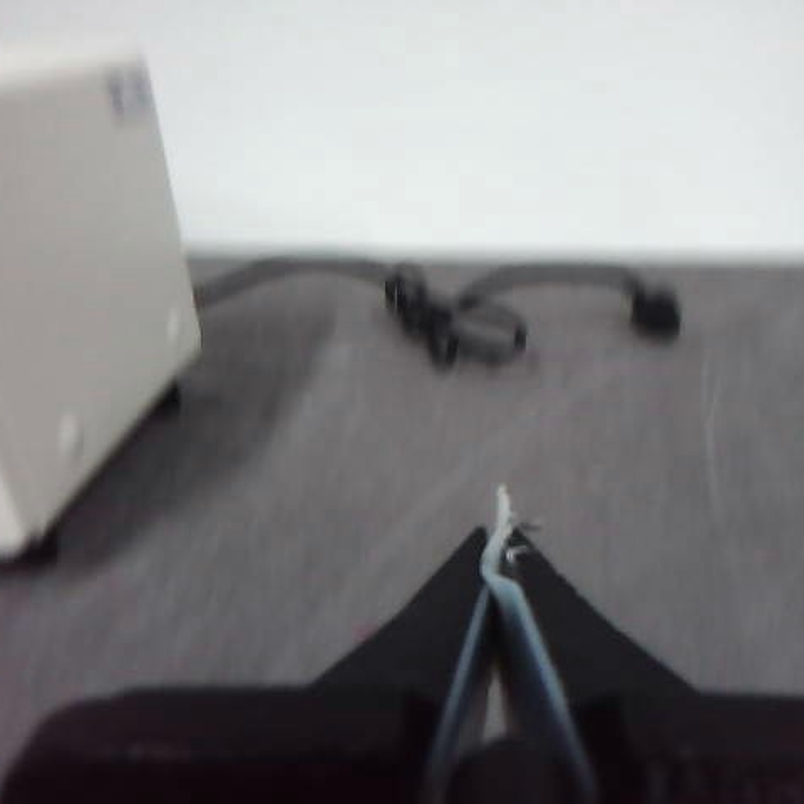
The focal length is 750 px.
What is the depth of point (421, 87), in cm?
68.6
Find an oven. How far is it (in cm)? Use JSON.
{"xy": [51, 285], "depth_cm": 30.7}
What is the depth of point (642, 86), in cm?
67.5
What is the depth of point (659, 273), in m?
0.707
